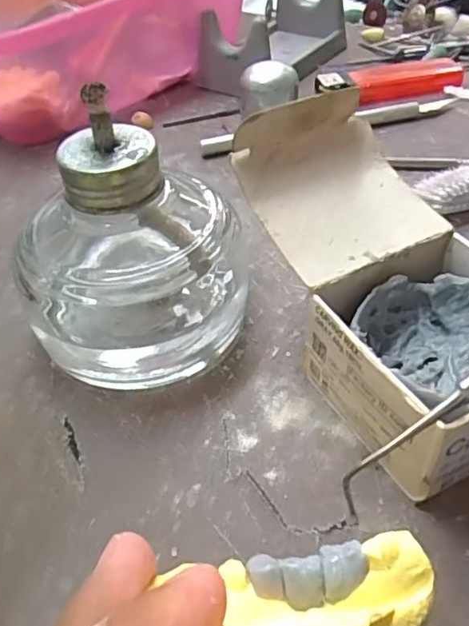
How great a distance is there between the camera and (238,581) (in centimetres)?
12.2

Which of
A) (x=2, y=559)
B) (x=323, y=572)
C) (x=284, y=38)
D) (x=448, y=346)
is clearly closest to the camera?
(x=323, y=572)

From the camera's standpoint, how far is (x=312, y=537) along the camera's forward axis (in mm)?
148

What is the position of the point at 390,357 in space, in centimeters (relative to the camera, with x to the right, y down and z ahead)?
(4.7, 1.4, 17.6)

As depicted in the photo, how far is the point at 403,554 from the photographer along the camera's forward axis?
0.120 meters

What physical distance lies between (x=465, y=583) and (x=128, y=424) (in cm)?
10.1

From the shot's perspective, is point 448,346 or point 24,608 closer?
point 24,608

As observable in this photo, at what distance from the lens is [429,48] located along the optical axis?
356 mm

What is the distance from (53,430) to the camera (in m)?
0.176

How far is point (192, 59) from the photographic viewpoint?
0.360 metres

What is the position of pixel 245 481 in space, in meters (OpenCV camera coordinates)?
(0.003, 0.047, 0.160)

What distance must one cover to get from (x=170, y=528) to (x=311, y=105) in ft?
0.428

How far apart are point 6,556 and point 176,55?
0.308 meters

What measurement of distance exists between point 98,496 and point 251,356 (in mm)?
67

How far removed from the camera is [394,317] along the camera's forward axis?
181 mm

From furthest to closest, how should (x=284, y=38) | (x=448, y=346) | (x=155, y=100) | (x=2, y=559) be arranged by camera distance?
(x=284, y=38)
(x=155, y=100)
(x=448, y=346)
(x=2, y=559)

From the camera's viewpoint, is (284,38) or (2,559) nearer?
(2,559)

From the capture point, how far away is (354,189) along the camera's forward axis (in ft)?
0.613

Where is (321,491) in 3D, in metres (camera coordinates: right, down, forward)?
(0.024, 0.049, 0.156)

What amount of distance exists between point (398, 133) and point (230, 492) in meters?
0.216

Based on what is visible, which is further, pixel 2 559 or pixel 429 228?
pixel 429 228

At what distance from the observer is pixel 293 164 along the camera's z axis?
184mm

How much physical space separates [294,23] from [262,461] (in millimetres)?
322
